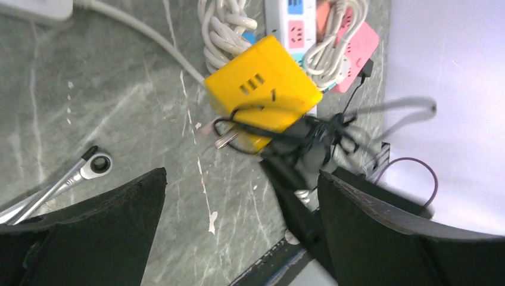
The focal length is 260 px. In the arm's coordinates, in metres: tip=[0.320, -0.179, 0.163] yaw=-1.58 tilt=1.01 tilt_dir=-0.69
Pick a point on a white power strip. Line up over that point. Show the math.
White power strip: pixel (47, 12)
Where the gripper would land: (139, 142)
Error right in the image ≈ -0.064 m
Error up in the image ≈ 0.102 m
Image right, in the arm's axes = (cos(yaw), sin(yaw)) = (cos(-1.58), sin(-1.58)) = (-0.009, -1.000)
Image up, in the arm's axes = (-sin(yaw), cos(yaw)) = (1.000, -0.009)
Move = error right × image right + error up × image up = -0.064 × (-0.009, -1.000) + 0.102 × (1.000, -0.009) = (0.103, 0.063) m
New position = tip + move = (0.320, -0.179) + (0.103, 0.063) = (0.423, -0.116) m
Length of the move = √(0.103² + 0.063²) = 0.121 m
Lined up to begin with (within 0.02 m)? 0.121 ≥ 0.02, so no
